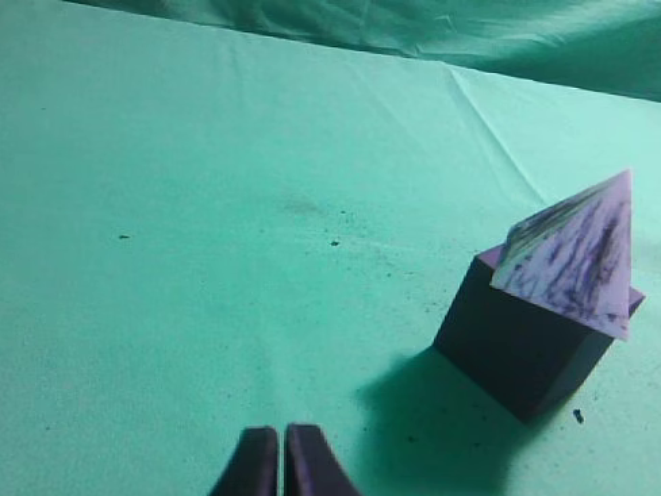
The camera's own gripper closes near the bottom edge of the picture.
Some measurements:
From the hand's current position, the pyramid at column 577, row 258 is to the right.
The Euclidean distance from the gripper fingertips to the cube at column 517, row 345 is 8.6 in.
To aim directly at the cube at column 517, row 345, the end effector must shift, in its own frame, down.
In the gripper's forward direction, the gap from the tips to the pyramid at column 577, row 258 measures 6.7 in.
